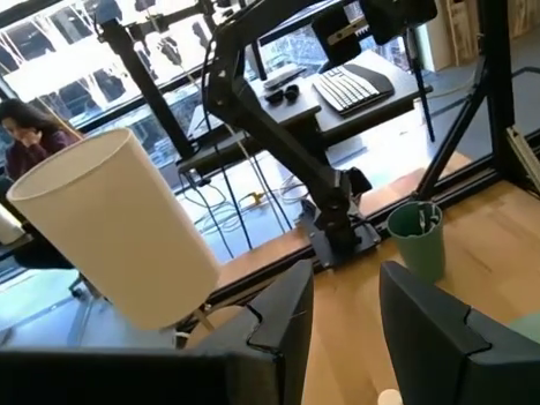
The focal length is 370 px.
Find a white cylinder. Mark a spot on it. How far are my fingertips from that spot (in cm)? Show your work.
Where the fingertips would meet: at (345, 276), depth ≈ 11.0 cm
White cylinder: at (112, 225), depth ≈ 43.4 cm
Ahead = object depth − fingertip depth = 43.4 − 11.0 = 32.4 cm
Right of the fingertips ≈ -24.1 cm
Down from the fingertips ≈ -0.3 cm
Distance = √(ahead² + right² + down²) = √(32.4² + (-24.1)² + (-0.3)²) = 40.4 cm
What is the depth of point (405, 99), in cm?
108.9
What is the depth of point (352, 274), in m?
0.71
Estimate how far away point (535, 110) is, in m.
2.45
